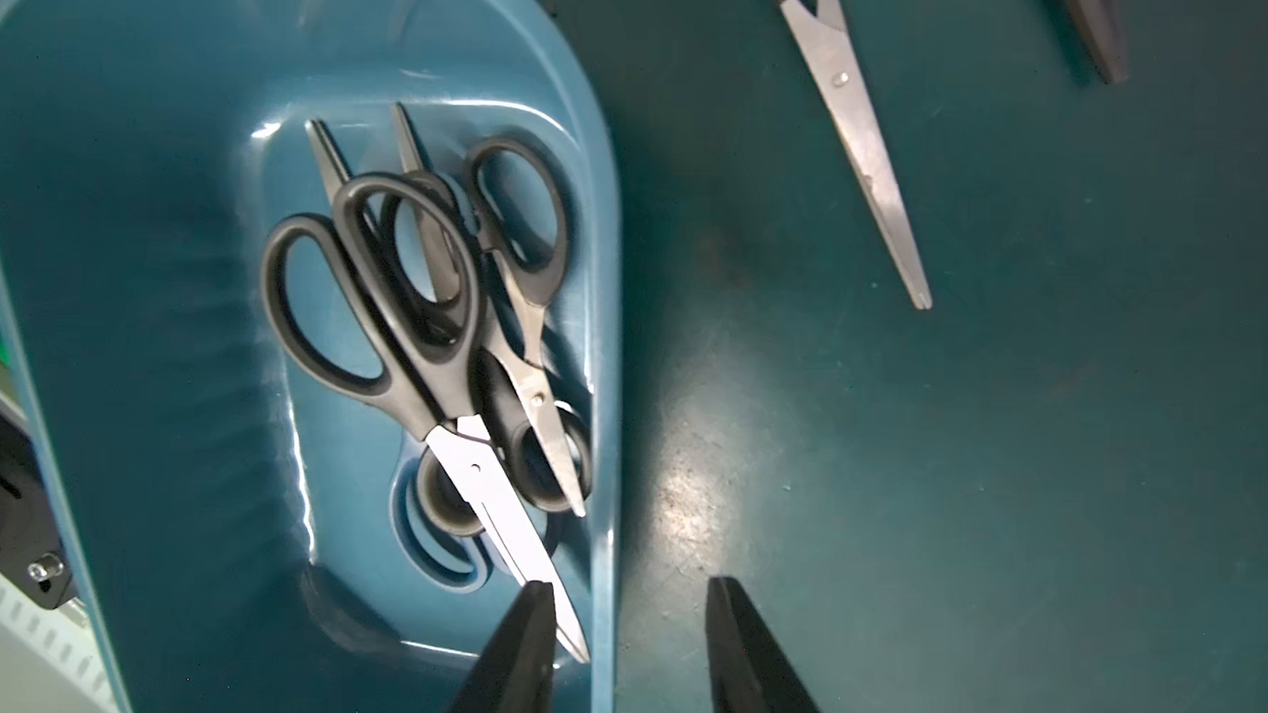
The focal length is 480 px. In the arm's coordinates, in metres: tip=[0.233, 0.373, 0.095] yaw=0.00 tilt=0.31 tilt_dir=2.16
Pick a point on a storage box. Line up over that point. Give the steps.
Storage box: pixel (106, 221)
Spot straight below the gripper: (625, 559)
Offset right in the image ≈ -0.156 m
Offset up in the image ≈ 0.073 m
Image right, in the arm's axes = (cos(yaw), sin(yaw)) = (cos(0.00), sin(0.00)) = (1.000, 0.000)
Image up, in the arm's axes = (-sin(yaw), cos(yaw)) = (0.000, 1.000)
Move = offset right × image right + offset up × image up = -0.156 × (1.000, 0.000) + 0.073 × (0.000, 1.000) = (-0.156, 0.073) m
Target = tip + move = (0.233, 0.373) + (-0.156, 0.073) = (0.077, 0.446) m
Length of the move = √((-0.156)² + 0.073²) = 0.172 m
Lined up to begin with (within 0.02 m)? 0.172 ≥ 0.02, so no
